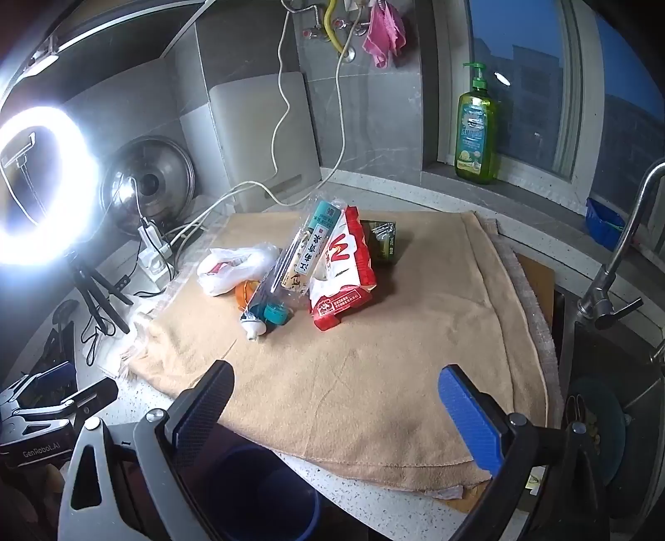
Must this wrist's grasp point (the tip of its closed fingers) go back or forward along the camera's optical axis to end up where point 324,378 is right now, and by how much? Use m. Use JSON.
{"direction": "forward", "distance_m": 0.155}

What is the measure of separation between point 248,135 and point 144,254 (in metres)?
0.378

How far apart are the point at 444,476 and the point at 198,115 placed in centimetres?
83.0

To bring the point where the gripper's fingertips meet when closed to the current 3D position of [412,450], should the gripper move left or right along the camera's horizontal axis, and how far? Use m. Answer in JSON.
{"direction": "right", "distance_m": 0.077}

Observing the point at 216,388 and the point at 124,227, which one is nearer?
the point at 216,388

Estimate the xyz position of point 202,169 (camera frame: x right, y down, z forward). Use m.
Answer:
(-0.395, -0.362, 0.636)

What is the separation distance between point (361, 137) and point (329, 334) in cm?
53.2

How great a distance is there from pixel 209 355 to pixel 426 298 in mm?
322

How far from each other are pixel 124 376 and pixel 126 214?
0.474m

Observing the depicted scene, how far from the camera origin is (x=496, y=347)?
27.7 cm

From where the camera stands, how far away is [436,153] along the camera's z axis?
0.582 metres

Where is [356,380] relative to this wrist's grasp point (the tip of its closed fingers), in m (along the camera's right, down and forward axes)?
(0.024, 0.064, 0.148)

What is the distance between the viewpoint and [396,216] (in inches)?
21.19

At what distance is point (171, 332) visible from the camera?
0.350 meters

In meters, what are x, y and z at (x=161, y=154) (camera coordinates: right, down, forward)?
(-0.507, -0.400, 0.550)

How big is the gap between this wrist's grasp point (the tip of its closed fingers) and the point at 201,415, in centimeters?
7.3

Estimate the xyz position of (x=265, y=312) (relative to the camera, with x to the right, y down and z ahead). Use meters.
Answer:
(-0.093, 0.029, 0.341)

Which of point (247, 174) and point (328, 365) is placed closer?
point (328, 365)

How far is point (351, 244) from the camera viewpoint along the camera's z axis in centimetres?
34.3

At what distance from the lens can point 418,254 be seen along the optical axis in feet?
1.410

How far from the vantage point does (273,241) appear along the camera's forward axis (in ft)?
1.700

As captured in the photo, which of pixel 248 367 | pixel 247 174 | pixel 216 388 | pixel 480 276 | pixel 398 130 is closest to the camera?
pixel 216 388

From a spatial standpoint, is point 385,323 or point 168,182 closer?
point 385,323

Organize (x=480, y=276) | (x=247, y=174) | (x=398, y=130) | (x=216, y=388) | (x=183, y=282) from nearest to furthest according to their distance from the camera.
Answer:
(x=216, y=388) < (x=480, y=276) < (x=183, y=282) < (x=398, y=130) < (x=247, y=174)

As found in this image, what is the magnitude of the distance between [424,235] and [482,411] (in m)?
0.444

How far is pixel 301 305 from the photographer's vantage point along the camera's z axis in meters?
0.371

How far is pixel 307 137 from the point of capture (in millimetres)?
654
